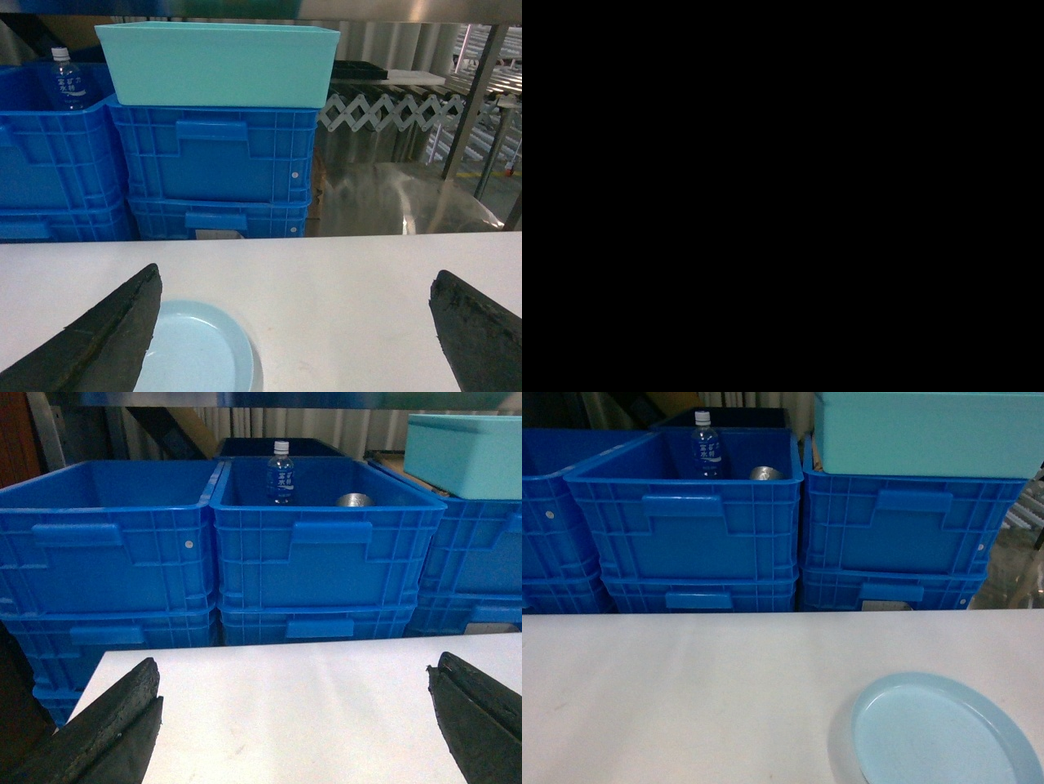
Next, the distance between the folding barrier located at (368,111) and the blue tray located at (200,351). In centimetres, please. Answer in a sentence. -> Going straight from the folding barrier located at (368,111) to the blue tray located at (200,351) covers 121.0 cm.
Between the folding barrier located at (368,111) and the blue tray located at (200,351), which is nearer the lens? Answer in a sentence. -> In the comparison between the blue tray located at (200,351) and the folding barrier located at (368,111), the closer to the camera is the blue tray.
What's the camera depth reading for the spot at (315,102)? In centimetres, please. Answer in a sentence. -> The camera is separated from the spot at (315,102) by 47.4 cm.
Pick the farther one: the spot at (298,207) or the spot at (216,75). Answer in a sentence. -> For the spot at (298,207) versus the spot at (216,75), the deeper object is the spot at (298,207).
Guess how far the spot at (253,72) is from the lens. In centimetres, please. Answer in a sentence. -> In this image, the depth of the spot at (253,72) is roughly 44.8 cm.
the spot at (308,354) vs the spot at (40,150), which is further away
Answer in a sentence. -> Seen from the camera, of the spot at (308,354) and the spot at (40,150) the further one is the spot at (40,150).
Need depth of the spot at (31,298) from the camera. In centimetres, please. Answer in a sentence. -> From where the picture was taken, the spot at (31,298) is about 42.8 cm away.
